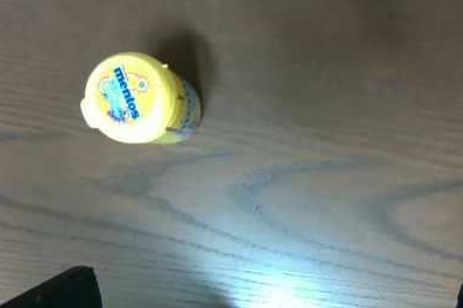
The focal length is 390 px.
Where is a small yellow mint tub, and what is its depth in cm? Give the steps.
Position in the image: (140, 104)
Edges: (122, 142), (161, 64)
Span in pixels = √((161 − 122)² + (142 − 64)²) = 87 px
Actual span ≈ 5.4 cm
Depth = focal length × actual span / span in pixels = 390 × 5.4 / 87 = 24.2 cm
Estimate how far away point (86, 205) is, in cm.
32.8
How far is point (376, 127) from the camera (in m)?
0.319
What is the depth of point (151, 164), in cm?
32.6
